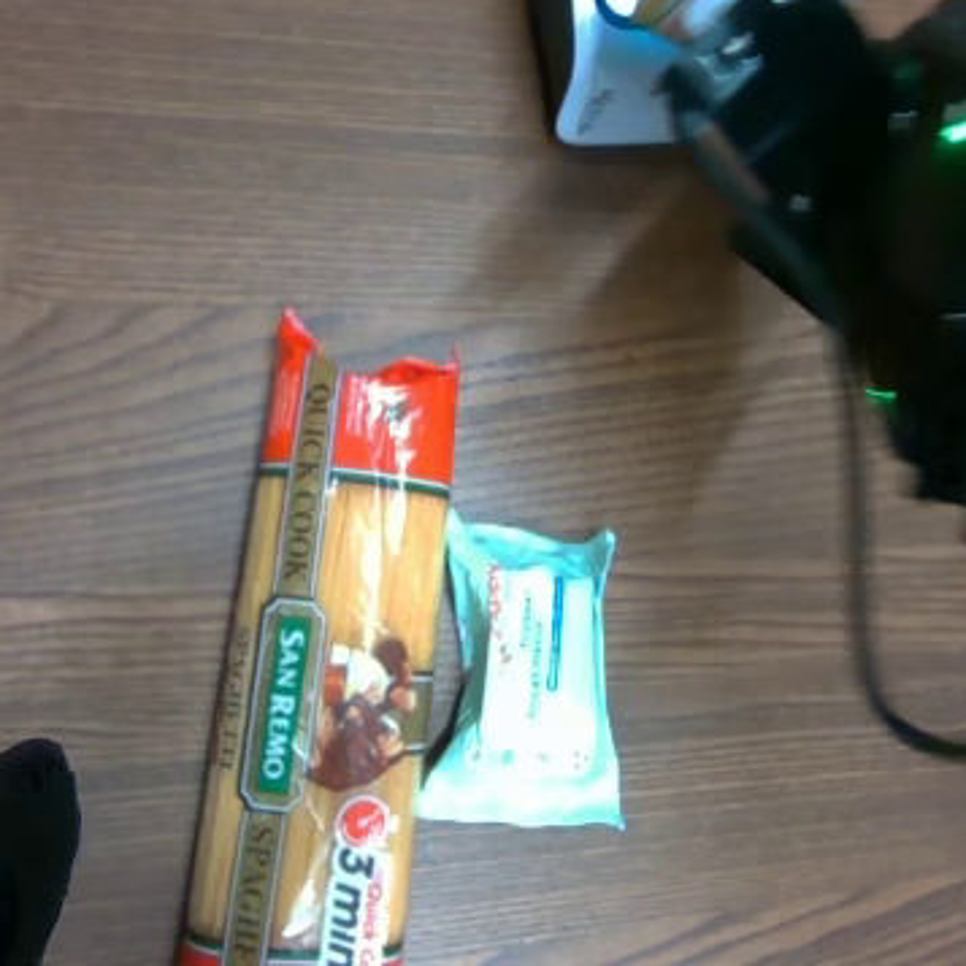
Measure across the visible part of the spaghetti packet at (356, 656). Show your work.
Real span: about 8.0 cm
Edge pixels: (232, 638), (432, 667)
Span in pixels = sqrt((432 - 232)^2 + (667 - 638)^2) = 202 px
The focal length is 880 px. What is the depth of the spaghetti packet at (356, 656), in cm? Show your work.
Distance from the camera = focal length * real span / span in pixels = 880 * 8.0 / 202 = 34.9 cm
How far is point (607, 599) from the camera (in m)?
0.412
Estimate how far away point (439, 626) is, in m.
0.389
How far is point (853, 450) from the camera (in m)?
0.459
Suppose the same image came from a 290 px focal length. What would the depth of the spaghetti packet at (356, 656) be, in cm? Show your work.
Distance from the camera = focal length * real span / span in pixels = 290 * 8.0 / 202 = 11.5 cm
